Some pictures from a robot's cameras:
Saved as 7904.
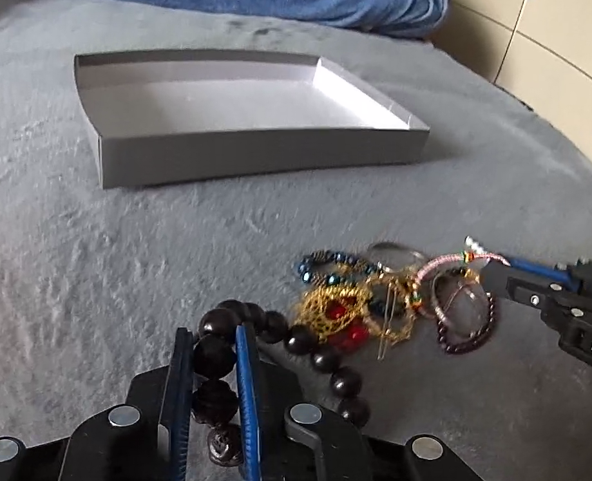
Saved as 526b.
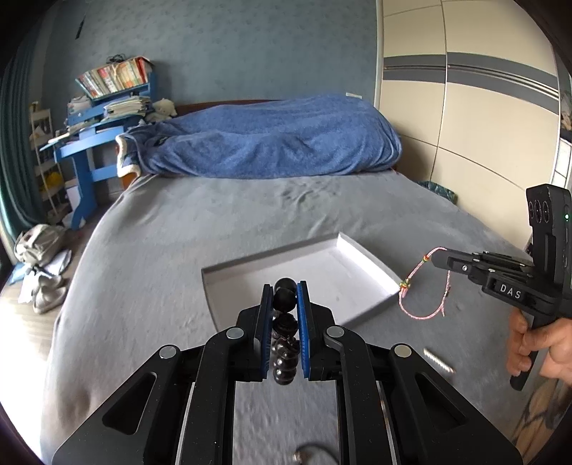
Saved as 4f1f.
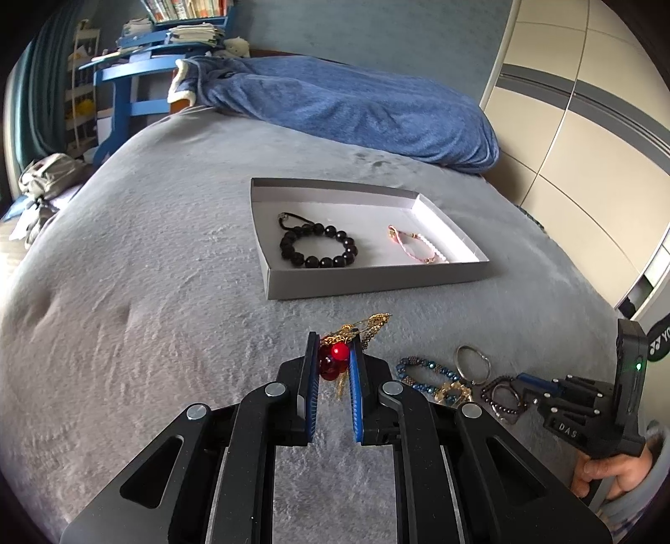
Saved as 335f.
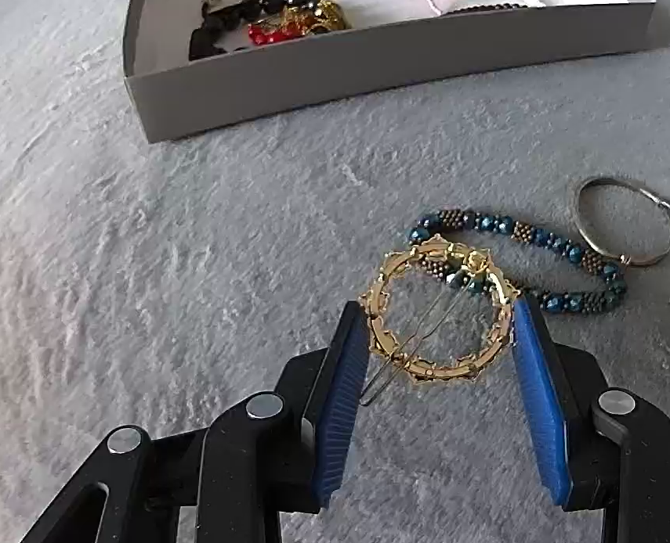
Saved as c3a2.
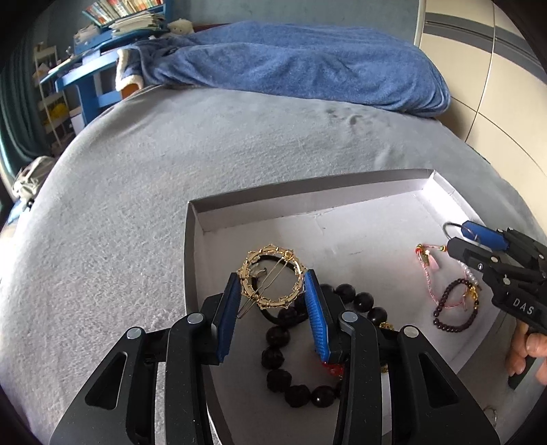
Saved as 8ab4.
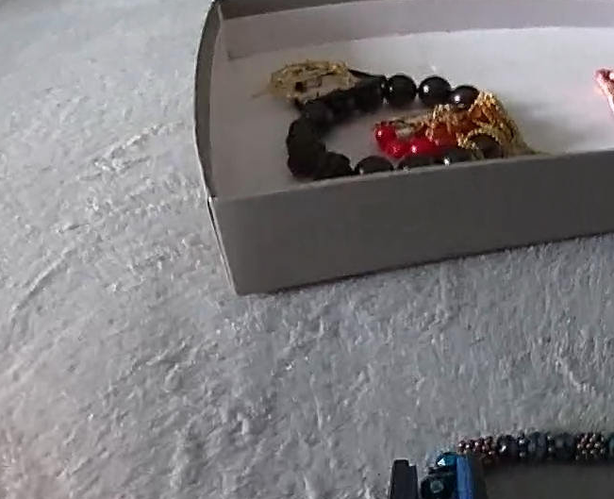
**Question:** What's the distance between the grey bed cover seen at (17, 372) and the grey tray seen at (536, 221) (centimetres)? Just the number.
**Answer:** 16.5

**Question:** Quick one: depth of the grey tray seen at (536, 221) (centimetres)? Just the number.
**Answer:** 16.6

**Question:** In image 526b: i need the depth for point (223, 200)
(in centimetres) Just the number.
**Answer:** 67.4

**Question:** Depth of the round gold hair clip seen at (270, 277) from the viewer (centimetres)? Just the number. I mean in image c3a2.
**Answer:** 14.7

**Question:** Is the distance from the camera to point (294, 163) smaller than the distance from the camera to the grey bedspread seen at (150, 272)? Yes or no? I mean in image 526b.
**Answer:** No

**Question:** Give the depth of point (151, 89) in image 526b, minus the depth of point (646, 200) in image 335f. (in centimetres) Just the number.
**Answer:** 90.1

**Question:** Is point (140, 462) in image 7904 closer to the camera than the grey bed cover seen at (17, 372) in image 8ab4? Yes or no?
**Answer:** Yes

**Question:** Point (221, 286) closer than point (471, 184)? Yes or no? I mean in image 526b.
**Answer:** Yes

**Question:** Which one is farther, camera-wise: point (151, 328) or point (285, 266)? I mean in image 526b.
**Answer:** point (285, 266)

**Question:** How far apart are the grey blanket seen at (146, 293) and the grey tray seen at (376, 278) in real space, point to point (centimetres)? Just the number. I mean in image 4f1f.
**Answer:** 21.6

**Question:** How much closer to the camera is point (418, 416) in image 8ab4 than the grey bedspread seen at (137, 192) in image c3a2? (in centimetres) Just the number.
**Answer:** 6.8

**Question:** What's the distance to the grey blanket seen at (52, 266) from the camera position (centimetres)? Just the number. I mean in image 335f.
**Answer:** 16.9

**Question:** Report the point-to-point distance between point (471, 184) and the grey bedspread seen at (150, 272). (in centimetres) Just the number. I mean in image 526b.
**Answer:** 163.7

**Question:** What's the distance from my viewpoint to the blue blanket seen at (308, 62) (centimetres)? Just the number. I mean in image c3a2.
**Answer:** 56.9

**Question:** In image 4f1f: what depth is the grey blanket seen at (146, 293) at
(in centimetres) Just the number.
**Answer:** 18.5

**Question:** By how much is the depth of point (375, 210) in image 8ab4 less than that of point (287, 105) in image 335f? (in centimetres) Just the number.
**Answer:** 5.2

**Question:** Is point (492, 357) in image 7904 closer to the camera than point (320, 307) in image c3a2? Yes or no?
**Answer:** No

